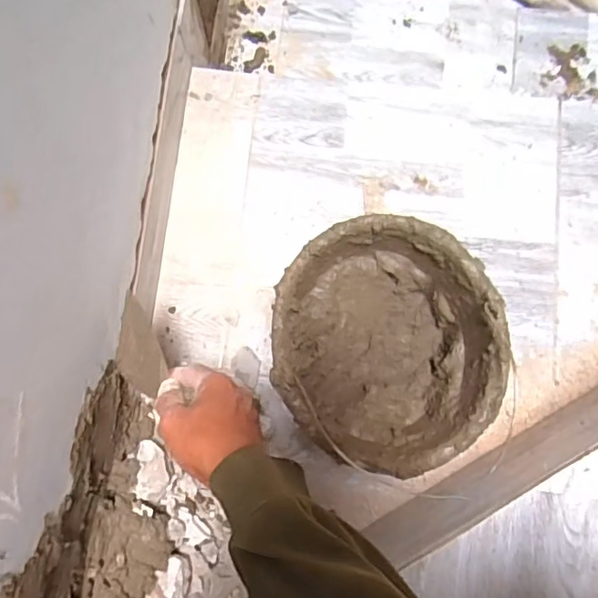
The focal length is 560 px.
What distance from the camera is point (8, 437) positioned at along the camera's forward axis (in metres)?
0.390

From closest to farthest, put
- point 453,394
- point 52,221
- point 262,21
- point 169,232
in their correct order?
point 52,221 → point 453,394 → point 169,232 → point 262,21

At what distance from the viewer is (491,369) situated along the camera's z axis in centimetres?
53.7

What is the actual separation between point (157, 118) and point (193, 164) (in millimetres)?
102

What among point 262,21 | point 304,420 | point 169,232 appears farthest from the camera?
point 262,21

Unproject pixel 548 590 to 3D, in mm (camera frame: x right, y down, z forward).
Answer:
(212, 247, 479)

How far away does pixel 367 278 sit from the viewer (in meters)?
0.622

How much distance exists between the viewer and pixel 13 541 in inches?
16.05

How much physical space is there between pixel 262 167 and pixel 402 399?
0.346 metres

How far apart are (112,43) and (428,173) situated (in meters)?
0.412

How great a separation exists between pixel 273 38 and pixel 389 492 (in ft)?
2.454

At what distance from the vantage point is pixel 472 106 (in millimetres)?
759

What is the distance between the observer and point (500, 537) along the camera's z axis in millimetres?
483

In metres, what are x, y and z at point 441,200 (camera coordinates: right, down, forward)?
(0.183, -0.127, 0.724)

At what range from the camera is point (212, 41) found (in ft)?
2.880

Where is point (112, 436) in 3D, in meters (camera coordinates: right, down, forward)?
(-0.199, 0.147, 0.602)

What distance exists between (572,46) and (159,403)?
907mm

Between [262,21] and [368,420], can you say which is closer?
[368,420]

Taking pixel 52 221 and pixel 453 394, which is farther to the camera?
pixel 453 394

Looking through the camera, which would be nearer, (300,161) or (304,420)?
(304,420)

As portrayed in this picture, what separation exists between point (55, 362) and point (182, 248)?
0.296m

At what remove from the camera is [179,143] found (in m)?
0.735

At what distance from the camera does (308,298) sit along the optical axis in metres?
0.604
